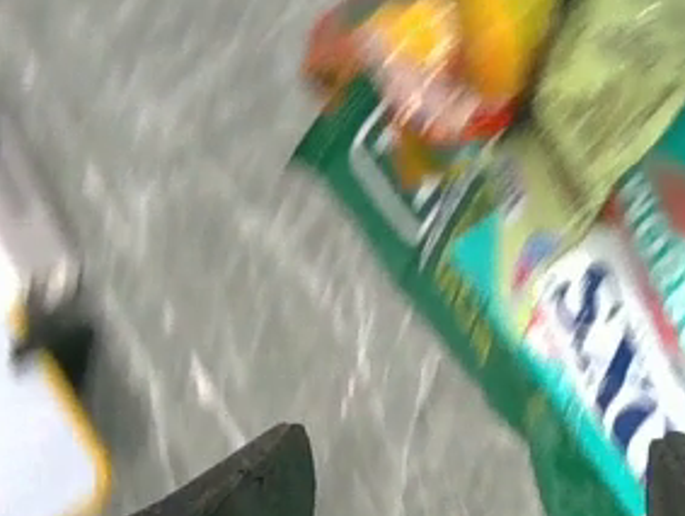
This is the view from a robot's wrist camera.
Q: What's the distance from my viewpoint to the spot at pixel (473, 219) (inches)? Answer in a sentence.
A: The spot at pixel (473, 219) sits about 11.0 inches away.
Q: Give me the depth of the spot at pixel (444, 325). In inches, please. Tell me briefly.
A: 12.2 inches or so.
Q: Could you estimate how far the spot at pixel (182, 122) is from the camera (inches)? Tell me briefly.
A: 17.7 inches or so.
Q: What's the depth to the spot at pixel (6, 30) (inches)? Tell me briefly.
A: 21.3 inches or so.
